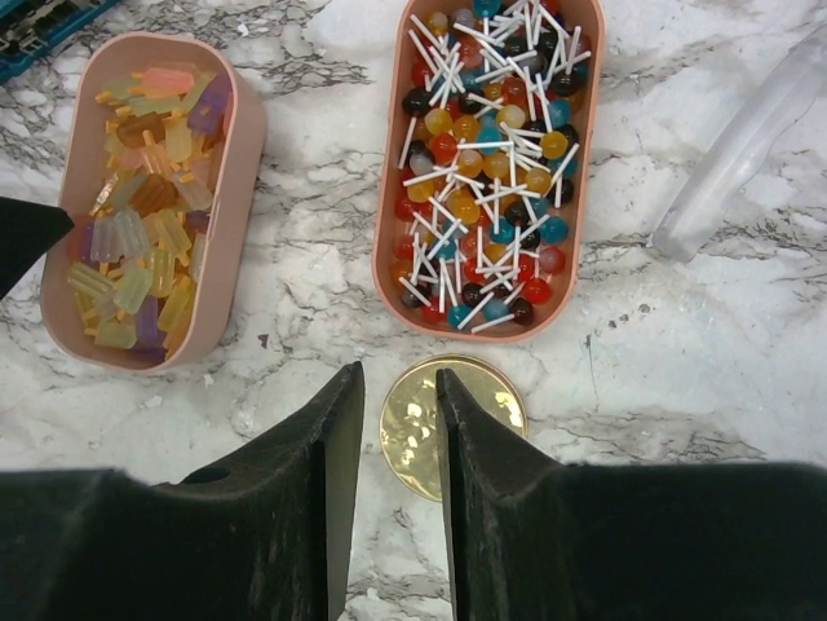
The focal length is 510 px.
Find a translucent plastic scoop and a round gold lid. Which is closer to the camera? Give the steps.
Translucent plastic scoop: at (788, 91), depth ≈ 24.3 cm
Round gold lid: at (408, 410), depth ≈ 29.0 cm
Comparison: 24.3 < 29.0
Closer to the camera: translucent plastic scoop
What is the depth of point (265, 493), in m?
0.062
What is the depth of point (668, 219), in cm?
26.7
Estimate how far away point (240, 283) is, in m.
0.319
